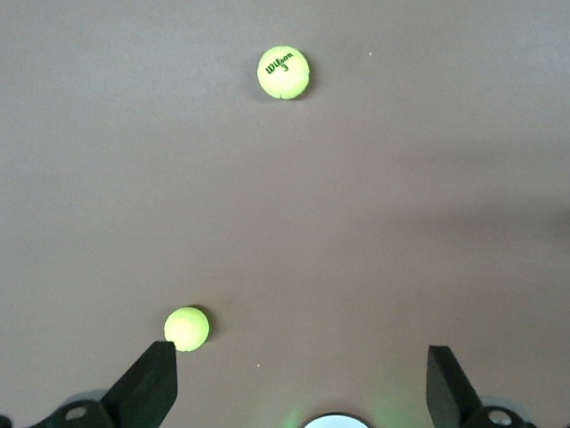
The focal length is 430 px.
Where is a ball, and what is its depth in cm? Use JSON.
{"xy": [283, 68], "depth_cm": 54.8}
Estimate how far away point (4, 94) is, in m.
0.621
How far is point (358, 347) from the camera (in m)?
0.709
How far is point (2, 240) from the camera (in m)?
0.675
